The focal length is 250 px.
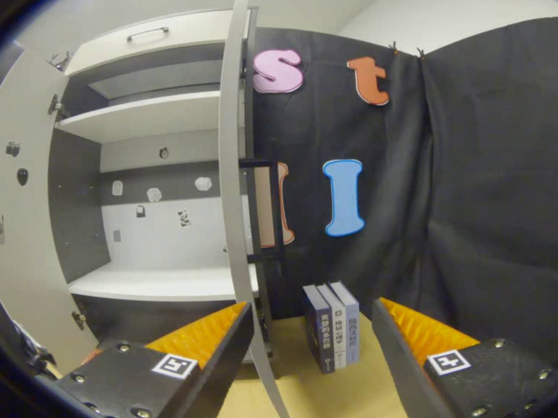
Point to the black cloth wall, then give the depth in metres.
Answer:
[503,192], 0.547 metres

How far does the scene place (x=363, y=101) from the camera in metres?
0.823

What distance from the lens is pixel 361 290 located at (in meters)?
0.927

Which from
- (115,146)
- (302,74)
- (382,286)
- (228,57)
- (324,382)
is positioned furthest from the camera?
(382,286)

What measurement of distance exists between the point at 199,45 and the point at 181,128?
0.273 m

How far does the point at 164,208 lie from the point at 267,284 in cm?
49.0

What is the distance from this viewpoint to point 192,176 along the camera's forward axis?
69.5 cm

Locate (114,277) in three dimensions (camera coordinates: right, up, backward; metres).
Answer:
(-0.470, -0.215, -0.532)

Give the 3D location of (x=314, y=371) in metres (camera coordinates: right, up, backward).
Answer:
(0.084, -0.553, -0.556)

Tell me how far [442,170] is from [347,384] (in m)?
0.964

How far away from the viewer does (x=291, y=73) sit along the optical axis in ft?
2.503

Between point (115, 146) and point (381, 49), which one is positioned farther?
point (381, 49)

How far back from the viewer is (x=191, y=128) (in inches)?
24.92

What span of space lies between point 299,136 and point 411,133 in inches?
18.90

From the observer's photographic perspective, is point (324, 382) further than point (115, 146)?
No

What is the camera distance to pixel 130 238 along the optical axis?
0.677 m

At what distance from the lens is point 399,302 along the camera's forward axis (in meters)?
0.969

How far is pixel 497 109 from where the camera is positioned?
19.98 inches
